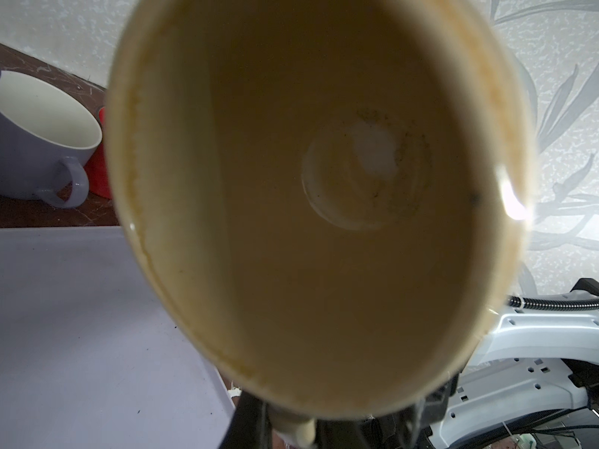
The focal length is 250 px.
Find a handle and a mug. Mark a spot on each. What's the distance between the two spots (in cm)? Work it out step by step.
Handle: at (80, 181), depth ≈ 24.9 cm
Mug: at (25, 109), depth ≈ 25.7 cm
Gap across the image ≈ 9.5 cm
Depth gap = 25.7 − 24.9 = 0.8 cm
Straight-line distance = √(gap across the image² + depth gap²) = √(9.5² + 0.8²) = 9.5 cm
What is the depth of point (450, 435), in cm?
34.5
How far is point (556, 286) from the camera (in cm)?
57.0
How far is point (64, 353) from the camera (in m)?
0.22
